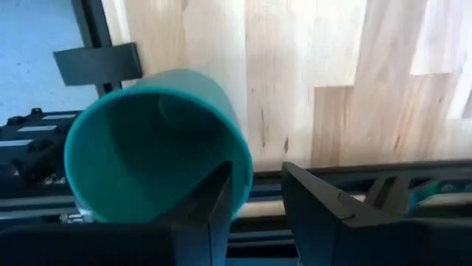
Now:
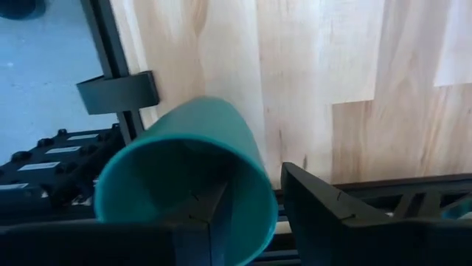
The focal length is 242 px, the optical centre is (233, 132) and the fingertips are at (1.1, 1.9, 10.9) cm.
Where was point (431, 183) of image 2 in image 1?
[402, 169]
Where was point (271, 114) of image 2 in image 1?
[254, 95]
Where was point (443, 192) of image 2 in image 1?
[412, 177]
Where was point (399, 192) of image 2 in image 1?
[372, 176]
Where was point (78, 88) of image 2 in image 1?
[55, 57]
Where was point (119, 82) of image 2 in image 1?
[101, 52]
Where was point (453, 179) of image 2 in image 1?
[421, 165]
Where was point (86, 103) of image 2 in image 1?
[63, 73]
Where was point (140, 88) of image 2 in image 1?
[122, 59]
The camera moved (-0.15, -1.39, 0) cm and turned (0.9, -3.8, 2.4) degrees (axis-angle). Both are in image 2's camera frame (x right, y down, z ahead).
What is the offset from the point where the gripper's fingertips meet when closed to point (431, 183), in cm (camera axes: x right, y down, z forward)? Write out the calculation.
Match in image 1: (402, 169)
Lens distortion: small
Corrected for the turn = (402, 169) rotated by (-0.9, 3.8, -2.4) degrees = (429, 167)
Shift in y = 167 - 183 = -16 px
Pixels from centre = 167 - 132 = 35 px
Depth = (focal length * move down - pixels from centre * move ahead) / shift = (242 * (-1.39) - 35 * 0) / (-16) = (-336.38 - 0) / (-16) = -336.38 / (-16) = 21.0 cm
Right of the camera ~ 17.4 cm
Down from the camera ~ 4.5 cm
From the fingertips = (right, down, depth) - fingertips = (17.4, 4.5, 21.0) - (1.1, 1.9, 10.9) = (16.3, 2.6, 10.1) cm
Between the fingers? no
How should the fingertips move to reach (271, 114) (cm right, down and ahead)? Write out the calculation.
Match in image 1: (254, 95)
Lens distortion: small
Corrected for the turn = (254, 95) rotated by (-0.9, 3.8, -2.4) degrees = (269, 97)
Shift in y = 97 - 114 = -17 px
Pixels from centre = 97 - 132 = -35 px
Depth = (focal length * move down - pixels from centre * move ahead) / shift = (242 * (-1.39) - (-35) * 0) / (-17) = (-336.38 - 0) / (-17) = -336.38 / (-17) = 19.8 cm
Right of the camera = (x - centre x) * depth / focal length = (271 - 233) * 19.8 / 242 = 3.1 cm
Down from the camera = (y - centre y) * depth / focal length = (114 - 132) * 19.8 / 242 = -1.5 cm
From the fingertips = (right, down, depth) - fingertips = (3.1, -1.5, 19.8) - (1.1, 1.9, 10.9) = (2.0, -3.4, 8.9) cm
Between the fingers? no
